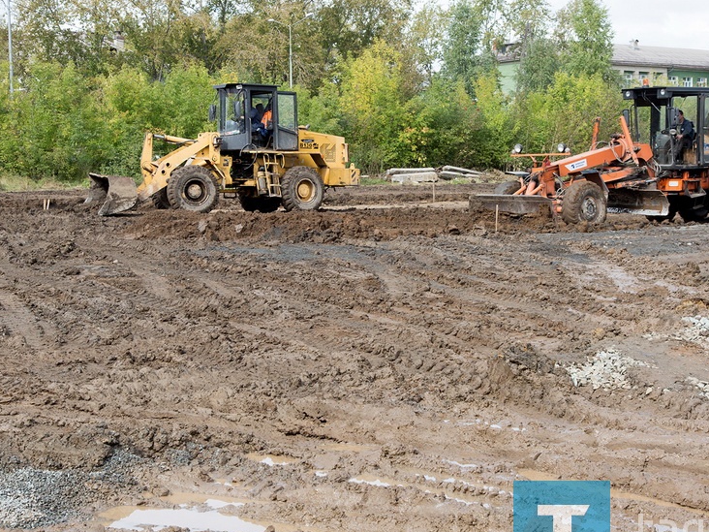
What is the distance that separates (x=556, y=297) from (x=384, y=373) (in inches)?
139

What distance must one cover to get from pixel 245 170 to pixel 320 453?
1330cm

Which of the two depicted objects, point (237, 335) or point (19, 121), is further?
point (19, 121)

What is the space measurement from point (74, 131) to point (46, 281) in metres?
18.4

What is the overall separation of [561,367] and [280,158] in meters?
12.2

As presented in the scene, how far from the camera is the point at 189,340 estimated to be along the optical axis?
8321 mm

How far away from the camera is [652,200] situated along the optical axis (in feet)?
57.5

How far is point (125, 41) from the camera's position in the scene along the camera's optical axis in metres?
44.4

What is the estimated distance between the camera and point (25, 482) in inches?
204

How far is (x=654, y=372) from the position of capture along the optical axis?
7324 mm

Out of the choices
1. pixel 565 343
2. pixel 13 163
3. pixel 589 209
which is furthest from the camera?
pixel 13 163

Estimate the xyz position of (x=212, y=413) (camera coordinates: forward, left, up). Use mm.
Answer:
(6482, 995, -1033)

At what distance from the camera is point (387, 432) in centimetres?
612

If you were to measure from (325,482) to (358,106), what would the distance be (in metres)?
32.3

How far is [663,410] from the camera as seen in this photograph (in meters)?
6.56

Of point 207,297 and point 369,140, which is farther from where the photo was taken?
point 369,140

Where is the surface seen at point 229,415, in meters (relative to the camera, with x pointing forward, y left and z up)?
(6.45, 0.88, -1.04)

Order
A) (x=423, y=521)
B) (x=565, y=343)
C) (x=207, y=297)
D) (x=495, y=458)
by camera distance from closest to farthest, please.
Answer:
1. (x=423, y=521)
2. (x=495, y=458)
3. (x=565, y=343)
4. (x=207, y=297)

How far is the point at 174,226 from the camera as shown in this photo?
15.3 metres

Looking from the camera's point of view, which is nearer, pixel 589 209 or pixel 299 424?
pixel 299 424

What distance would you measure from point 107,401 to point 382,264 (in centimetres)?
622

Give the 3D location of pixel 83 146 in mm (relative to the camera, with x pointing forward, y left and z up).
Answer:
(28992, 8509, 3747)

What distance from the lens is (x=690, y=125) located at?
17593mm
